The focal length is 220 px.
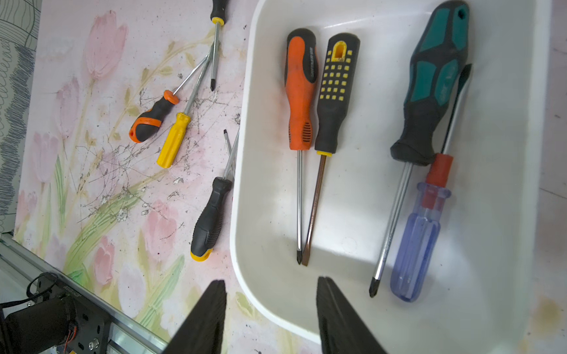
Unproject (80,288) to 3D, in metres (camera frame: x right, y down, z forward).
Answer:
(-0.330, 0.168, 0.343)

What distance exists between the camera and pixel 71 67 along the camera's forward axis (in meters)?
0.372

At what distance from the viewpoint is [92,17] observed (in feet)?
1.155

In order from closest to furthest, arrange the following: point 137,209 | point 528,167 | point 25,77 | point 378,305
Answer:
point 528,167
point 378,305
point 137,209
point 25,77

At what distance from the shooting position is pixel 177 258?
0.897 feet

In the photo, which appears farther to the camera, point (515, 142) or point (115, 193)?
point (115, 193)

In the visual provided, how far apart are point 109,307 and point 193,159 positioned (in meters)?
0.251

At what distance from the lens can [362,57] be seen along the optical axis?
19.6 cm

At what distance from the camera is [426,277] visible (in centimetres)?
17.9

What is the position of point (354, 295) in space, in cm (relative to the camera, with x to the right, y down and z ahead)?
(5.5, 8.6, 18.2)

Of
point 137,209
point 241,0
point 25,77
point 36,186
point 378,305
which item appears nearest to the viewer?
point 378,305

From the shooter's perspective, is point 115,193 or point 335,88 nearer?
point 335,88

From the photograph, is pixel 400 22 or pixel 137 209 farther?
pixel 137 209

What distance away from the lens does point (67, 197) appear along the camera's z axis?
0.366 meters

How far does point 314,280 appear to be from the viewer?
19.5 cm

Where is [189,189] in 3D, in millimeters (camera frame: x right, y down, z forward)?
(-118, 14, 269)

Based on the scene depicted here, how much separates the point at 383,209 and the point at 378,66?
0.373ft

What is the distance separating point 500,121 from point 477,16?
74 millimetres

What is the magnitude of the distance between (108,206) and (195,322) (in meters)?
0.351

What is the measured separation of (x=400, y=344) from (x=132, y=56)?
436 mm

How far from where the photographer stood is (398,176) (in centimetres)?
18.7

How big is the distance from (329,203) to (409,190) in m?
0.063

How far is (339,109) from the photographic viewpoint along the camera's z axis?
0.593 feet
